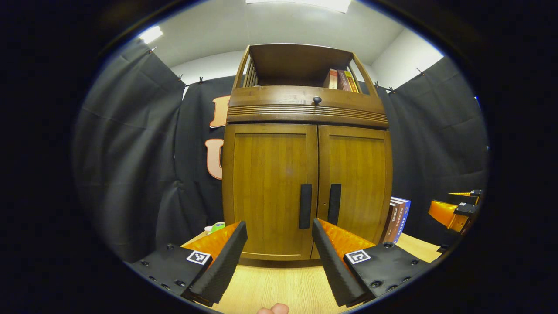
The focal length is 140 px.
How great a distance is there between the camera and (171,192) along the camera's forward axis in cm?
76.4

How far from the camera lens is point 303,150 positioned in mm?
404

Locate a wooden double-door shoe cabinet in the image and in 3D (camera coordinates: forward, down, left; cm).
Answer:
(305, 183), at (39.7, 7.9, -8.0)

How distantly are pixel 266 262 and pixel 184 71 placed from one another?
208.9cm

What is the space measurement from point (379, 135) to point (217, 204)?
1078mm

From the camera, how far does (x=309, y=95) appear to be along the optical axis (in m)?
0.41

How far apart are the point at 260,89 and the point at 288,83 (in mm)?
531

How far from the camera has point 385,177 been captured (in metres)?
0.38

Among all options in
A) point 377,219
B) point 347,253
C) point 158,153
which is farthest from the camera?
point 158,153

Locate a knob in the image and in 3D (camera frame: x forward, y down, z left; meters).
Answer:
(317,100), at (0.385, -0.209, -0.122)

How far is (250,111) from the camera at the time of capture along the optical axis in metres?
0.41

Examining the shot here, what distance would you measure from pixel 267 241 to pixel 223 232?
358 mm

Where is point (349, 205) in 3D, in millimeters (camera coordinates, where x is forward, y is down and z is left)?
(383, 166, -229)

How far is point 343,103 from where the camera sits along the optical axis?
15.86 inches

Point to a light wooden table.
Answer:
[279,288]

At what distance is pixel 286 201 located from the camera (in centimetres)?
39.5

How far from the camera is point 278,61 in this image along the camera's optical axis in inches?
25.60

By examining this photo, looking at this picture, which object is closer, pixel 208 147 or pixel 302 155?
pixel 302 155

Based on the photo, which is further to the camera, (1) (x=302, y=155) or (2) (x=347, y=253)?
(1) (x=302, y=155)

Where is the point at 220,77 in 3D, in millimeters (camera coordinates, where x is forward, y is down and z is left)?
(1009, -862, 531)
